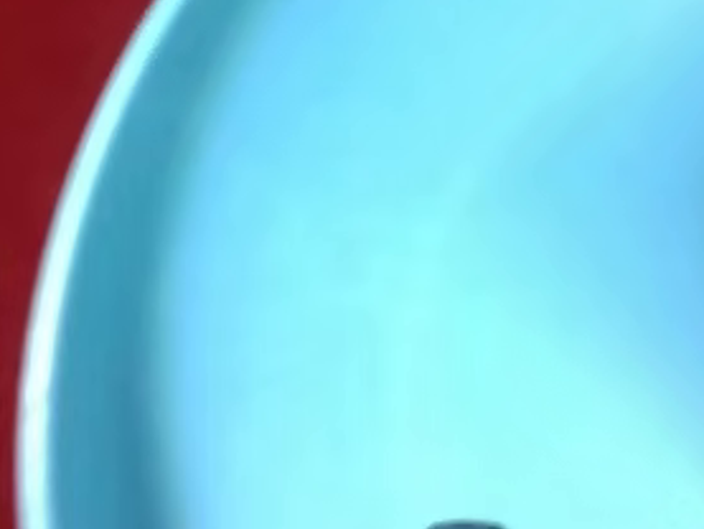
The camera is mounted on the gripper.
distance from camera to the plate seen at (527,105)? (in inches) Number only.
7.9
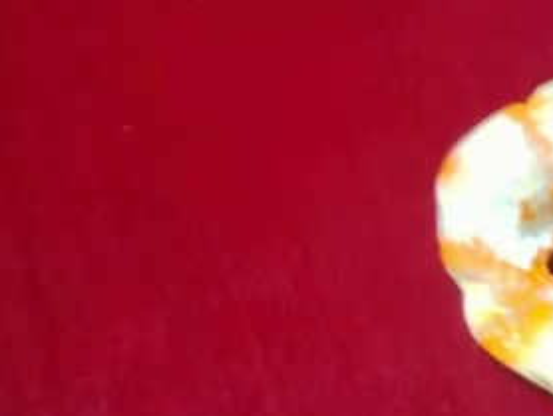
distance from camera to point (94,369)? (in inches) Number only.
14.2
